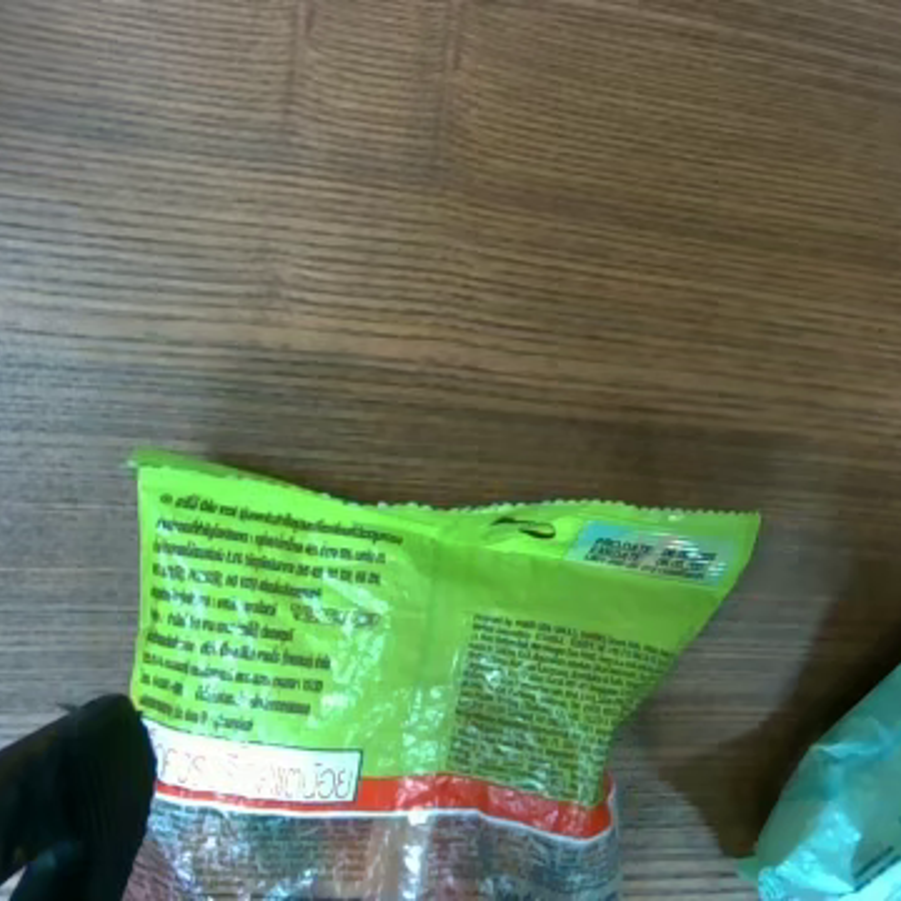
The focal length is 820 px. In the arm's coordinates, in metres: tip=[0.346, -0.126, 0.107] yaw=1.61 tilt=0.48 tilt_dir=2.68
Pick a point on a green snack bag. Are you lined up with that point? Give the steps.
Green snack bag: at (404, 654)
Spot straight below the gripper: (456, 585)
Offset right in the image ≈ -0.012 m
Offset up in the image ≈ -0.015 m
Image right, in the arm's axes = (cos(yaw), sin(yaw)) = (cos(1.61), sin(1.61)) = (-0.039, 0.999)
Image up, in the arm's axes = (-sin(yaw), cos(yaw)) = (-0.999, -0.039)
Move = offset right × image right + offset up × image up = -0.012 × (-0.039, 0.999) + (-0.015) × (-0.999, -0.039) = (0.015, -0.011) m
New position = tip + move = (0.346, -0.126) + (0.015, -0.011) = (0.361, -0.137) m
Distance to move = √(0.015² + (-0.011)²) = 0.019 m
Lined up (within 0.02 m)? 0.019 < 0.02, so yes
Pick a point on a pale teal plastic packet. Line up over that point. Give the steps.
Pale teal plastic packet: at (867, 837)
Spot straight below the gripper: (456, 585)
Offset right in the image ≈ 0.109 m
Offset up in the image ≈ -0.070 m
Image right, in the arm's axes = (cos(yaw), sin(yaw)) = (cos(1.61), sin(1.61)) = (-0.039, 0.999)
Image up, in the arm's axes = (-sin(yaw), cos(yaw)) = (-0.999, -0.039)
Move = offset right × image right + offset up × image up = 0.109 × (-0.039, 0.999) + (-0.070) × (-0.999, -0.039) = (0.066, 0.112) m
New position = tip + move = (0.346, -0.126) + (0.066, 0.112) = (0.412, -0.014) m
Distance to move = √(0.066² + 0.112²) = 0.130 m
Lined up before moving (within 0.02 m)? 0.130 ≥ 0.02, so no
